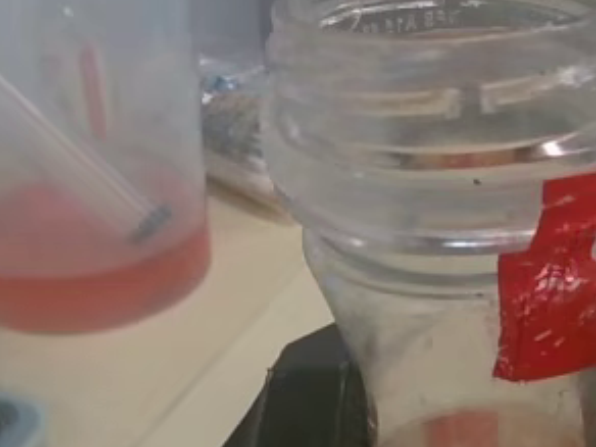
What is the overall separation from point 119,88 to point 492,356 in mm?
426

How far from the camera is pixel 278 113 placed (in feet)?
0.241

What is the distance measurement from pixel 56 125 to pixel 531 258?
0.428m

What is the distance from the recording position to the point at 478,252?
0.065 m

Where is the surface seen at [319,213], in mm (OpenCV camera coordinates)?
(2, -1, 71)

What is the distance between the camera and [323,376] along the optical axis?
76 mm

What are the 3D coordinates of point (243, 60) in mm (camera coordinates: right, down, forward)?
(-46, -145, 731)

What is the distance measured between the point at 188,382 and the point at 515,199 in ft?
1.411

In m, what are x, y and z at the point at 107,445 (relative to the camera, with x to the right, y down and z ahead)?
(-0.098, 0.116, 0.427)

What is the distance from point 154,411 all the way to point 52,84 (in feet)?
0.607

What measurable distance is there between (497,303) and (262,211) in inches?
22.82

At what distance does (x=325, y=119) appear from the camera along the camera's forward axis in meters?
0.069

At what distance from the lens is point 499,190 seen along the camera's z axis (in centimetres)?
6.4

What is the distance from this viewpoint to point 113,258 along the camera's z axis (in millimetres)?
501

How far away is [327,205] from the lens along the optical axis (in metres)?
0.070

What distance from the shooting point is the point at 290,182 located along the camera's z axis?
7.3cm

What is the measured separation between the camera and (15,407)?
38.5 cm

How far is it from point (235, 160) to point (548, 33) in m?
0.594
